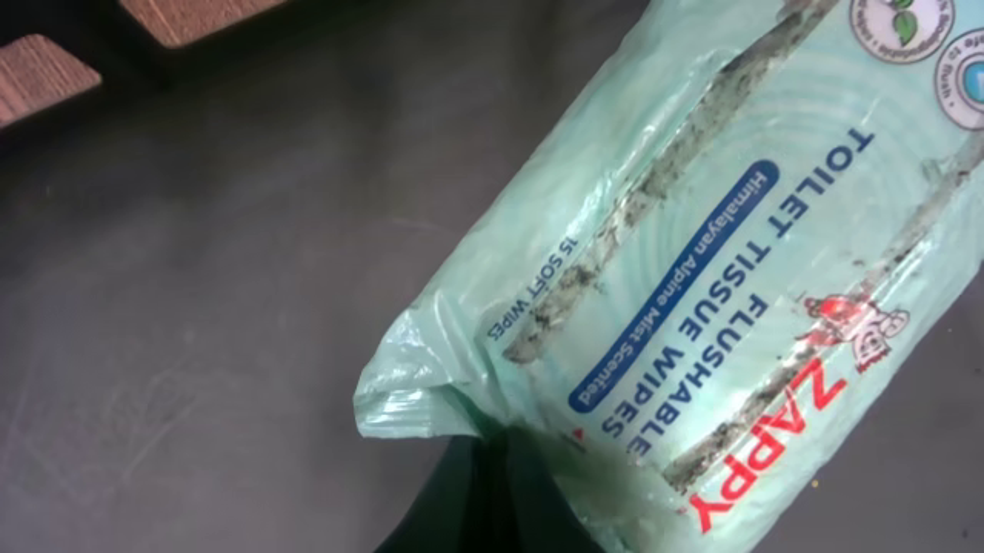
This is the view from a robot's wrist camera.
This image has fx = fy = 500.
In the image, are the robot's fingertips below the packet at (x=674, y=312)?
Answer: yes
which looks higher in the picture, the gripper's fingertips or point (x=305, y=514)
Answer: the gripper's fingertips
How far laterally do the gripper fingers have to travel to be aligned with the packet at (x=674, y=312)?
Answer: right by 1.2 in
